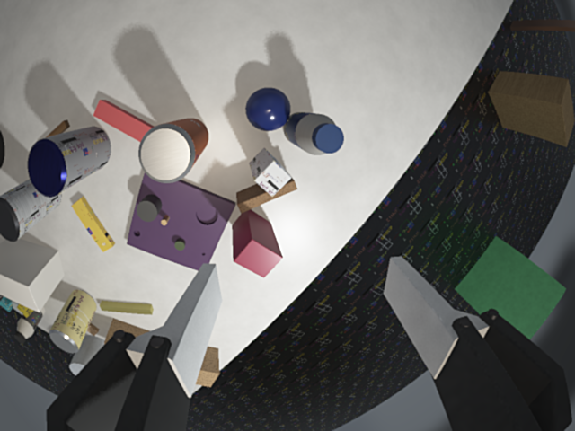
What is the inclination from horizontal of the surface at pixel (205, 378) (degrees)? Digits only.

0

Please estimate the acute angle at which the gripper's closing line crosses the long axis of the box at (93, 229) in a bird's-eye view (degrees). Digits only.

69

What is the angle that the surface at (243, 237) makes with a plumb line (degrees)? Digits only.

0

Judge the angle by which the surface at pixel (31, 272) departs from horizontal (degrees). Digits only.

90

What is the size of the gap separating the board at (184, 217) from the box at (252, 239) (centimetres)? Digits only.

1

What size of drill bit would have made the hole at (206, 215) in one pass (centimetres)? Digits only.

3

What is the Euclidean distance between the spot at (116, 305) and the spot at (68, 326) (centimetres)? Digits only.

11

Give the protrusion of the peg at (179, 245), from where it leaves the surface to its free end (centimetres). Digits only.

1

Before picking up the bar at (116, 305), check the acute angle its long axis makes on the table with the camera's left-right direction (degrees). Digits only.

5

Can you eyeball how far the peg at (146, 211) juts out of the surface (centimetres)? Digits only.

3

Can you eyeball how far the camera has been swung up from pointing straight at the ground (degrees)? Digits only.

28

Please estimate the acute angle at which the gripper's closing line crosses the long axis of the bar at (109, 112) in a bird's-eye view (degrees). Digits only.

36

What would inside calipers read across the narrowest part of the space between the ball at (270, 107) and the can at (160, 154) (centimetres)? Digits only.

5

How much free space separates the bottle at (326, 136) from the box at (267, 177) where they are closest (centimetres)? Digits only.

3

